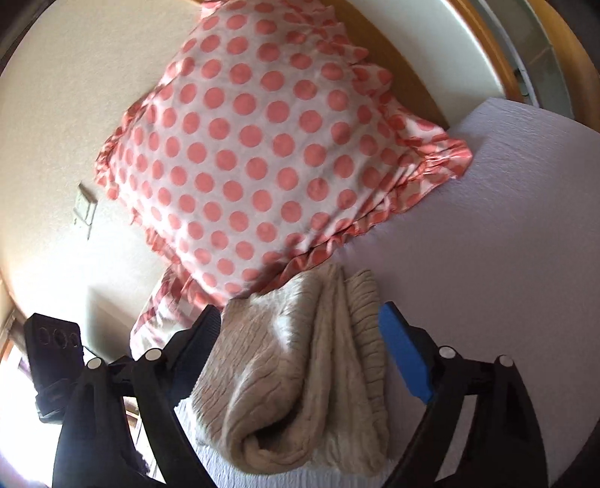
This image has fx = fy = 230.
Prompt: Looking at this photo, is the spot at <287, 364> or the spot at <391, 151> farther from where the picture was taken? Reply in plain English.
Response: That's the spot at <391, 151>.

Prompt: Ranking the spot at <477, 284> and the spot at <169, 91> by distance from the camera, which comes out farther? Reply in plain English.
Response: The spot at <169, 91> is farther.

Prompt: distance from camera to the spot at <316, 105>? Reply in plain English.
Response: I'd say 0.237m.

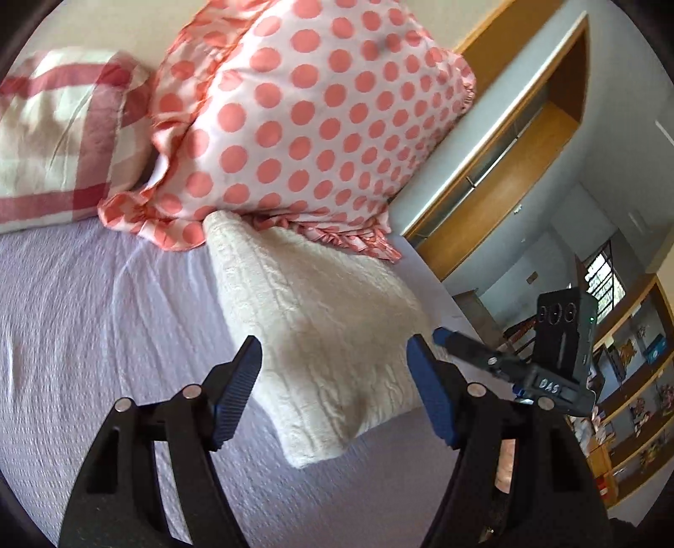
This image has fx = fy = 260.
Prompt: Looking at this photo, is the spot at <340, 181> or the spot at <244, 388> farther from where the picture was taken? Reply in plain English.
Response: That's the spot at <340, 181>.

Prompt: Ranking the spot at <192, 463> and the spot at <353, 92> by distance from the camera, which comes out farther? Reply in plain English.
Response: The spot at <353, 92> is farther.

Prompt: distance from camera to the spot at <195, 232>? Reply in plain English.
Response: I'd say 0.238m.

